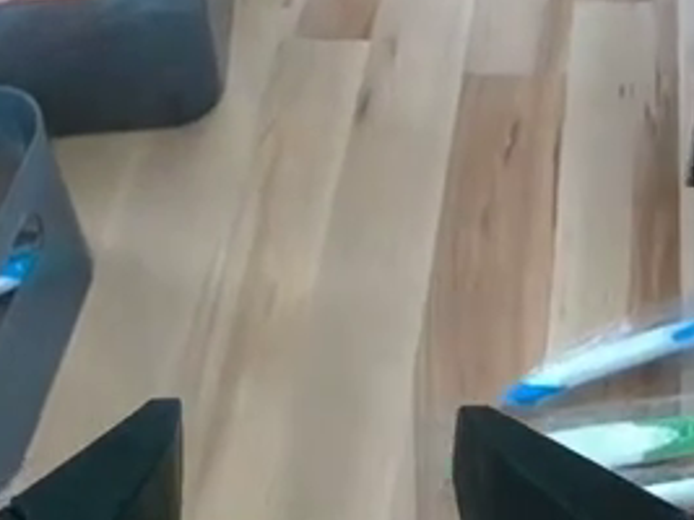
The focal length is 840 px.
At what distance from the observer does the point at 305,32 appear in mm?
415

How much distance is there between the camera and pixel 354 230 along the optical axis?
344 millimetres

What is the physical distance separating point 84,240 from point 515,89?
195 mm

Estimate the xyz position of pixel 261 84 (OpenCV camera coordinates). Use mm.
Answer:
(-41, -82, 398)

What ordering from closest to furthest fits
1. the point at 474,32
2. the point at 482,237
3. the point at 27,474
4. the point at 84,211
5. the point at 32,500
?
the point at 32,500 → the point at 27,474 → the point at 482,237 → the point at 84,211 → the point at 474,32

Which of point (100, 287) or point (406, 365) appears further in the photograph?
point (100, 287)

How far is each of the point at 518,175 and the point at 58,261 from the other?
0.186m

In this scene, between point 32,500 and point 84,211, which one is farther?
point 84,211

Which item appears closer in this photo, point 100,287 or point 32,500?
point 32,500

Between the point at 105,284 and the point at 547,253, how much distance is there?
17.5cm

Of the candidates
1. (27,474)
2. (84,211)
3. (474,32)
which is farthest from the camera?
(474,32)

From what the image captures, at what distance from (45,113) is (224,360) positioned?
0.152 metres

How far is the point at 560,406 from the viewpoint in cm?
29.2

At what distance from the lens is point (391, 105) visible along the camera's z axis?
0.382m

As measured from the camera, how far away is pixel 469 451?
0.330ft

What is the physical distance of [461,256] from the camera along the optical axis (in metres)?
0.332

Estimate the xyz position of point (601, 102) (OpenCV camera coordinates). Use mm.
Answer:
(105, -65, 371)

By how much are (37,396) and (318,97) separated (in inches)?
7.20

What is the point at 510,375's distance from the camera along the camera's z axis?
0.989 feet

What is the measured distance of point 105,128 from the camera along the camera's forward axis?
1.272ft

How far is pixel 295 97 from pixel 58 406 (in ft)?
0.578

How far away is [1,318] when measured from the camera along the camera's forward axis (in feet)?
0.924

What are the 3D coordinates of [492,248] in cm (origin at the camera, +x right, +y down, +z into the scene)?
(5.4, -0.4, 33.3)
